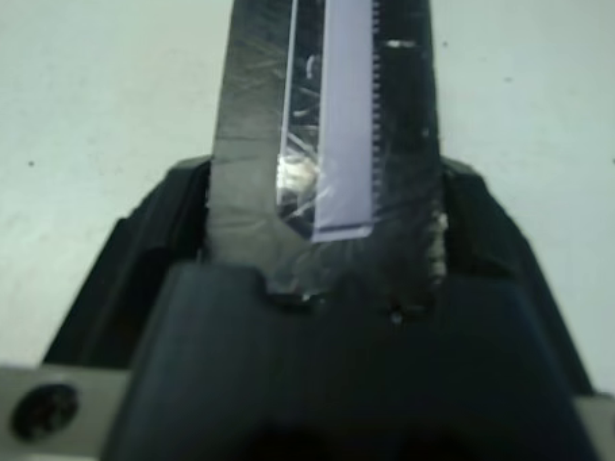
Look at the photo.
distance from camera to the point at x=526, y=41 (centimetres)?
~24.7 cm
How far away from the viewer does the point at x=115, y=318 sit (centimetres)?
~6.7 cm
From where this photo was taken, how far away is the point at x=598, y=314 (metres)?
~0.189 m
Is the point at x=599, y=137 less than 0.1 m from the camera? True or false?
false
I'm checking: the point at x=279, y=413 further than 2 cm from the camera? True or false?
true
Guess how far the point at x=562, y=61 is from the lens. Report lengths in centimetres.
~24.7 cm
